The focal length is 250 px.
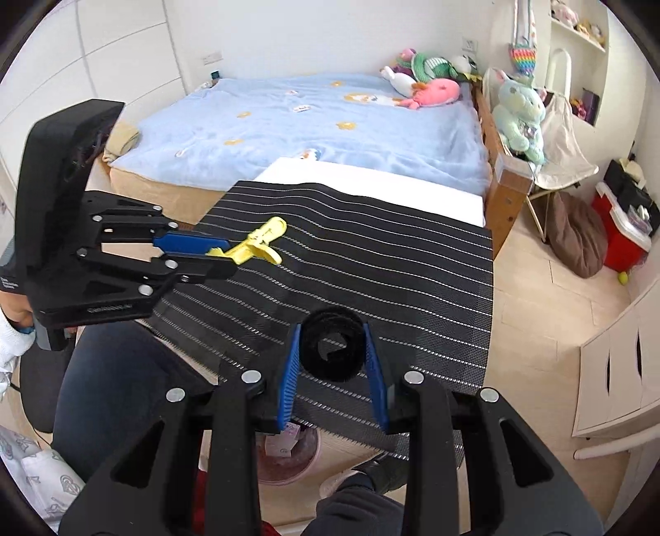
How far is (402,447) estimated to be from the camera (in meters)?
0.16

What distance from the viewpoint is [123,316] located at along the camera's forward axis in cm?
9.7

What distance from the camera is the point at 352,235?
12.45 inches

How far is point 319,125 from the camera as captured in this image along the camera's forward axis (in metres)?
0.76

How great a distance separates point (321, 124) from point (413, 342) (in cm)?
77.8

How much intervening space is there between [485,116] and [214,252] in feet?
2.89

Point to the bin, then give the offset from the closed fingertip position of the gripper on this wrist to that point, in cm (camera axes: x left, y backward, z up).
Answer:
(289, 458), offset (10.1, -36.4, -43.6)

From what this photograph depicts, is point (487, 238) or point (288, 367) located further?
point (487, 238)

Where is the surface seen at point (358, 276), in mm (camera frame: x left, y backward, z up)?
(-31, -277, -10)

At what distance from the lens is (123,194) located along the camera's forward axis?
43.41 inches

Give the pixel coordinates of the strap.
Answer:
(332, 349)

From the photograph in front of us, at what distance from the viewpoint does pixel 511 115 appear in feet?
2.27

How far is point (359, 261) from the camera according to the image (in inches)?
11.43

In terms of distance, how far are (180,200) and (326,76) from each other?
1.13 meters

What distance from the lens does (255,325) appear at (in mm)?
249

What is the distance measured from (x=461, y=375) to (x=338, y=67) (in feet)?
5.53

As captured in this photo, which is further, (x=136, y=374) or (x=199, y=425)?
(x=136, y=374)

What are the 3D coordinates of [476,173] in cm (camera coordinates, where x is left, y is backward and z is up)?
(-29.4, -42.4, 18.8)

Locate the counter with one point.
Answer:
(413, 280)
